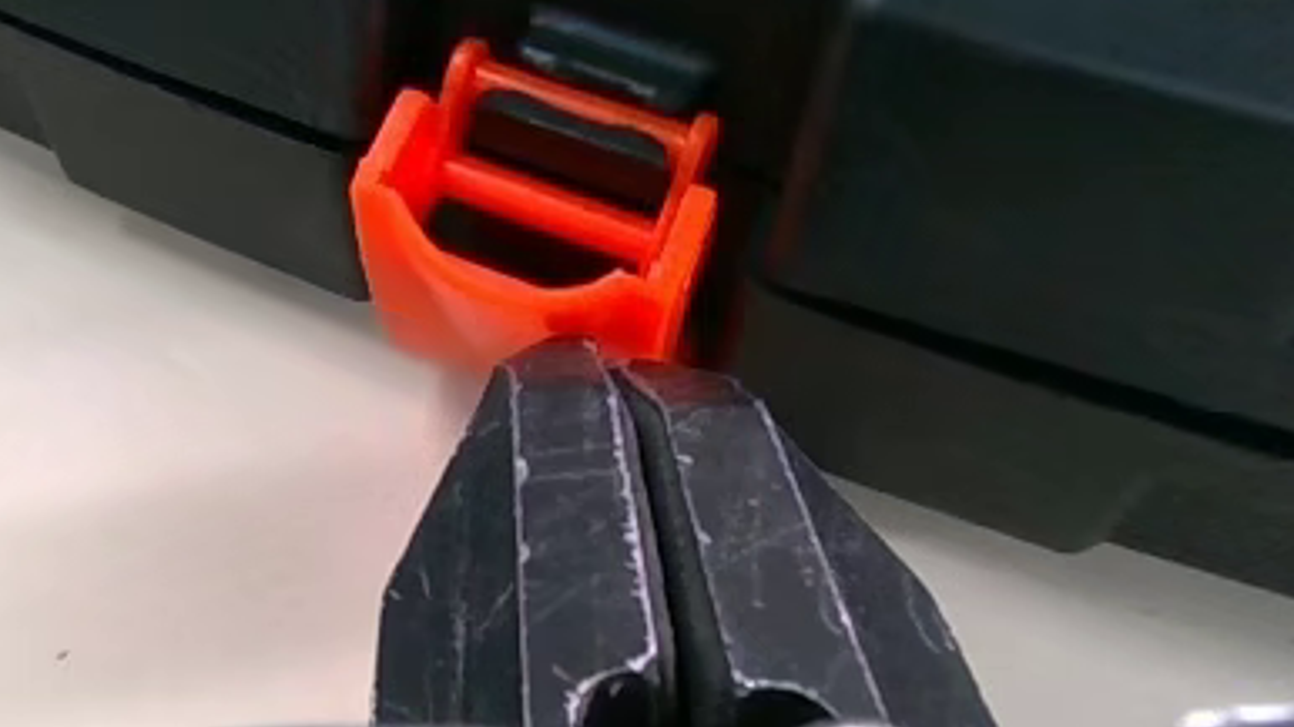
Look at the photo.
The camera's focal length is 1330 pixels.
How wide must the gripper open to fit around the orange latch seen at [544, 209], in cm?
3 centimetres
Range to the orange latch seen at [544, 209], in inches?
4 inches
